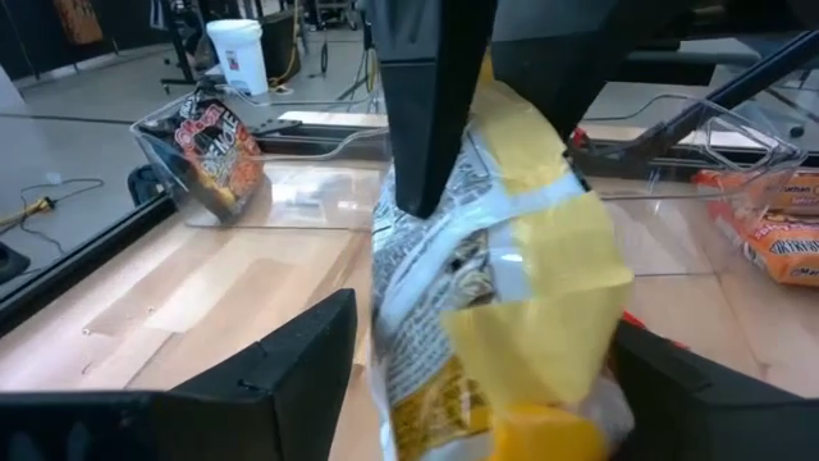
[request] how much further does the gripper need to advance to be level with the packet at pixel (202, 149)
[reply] 32.4 cm.
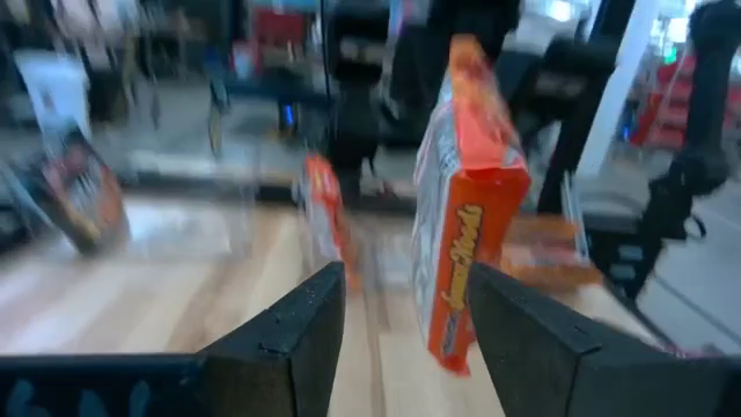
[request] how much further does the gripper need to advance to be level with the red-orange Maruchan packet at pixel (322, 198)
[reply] 27.2 cm.
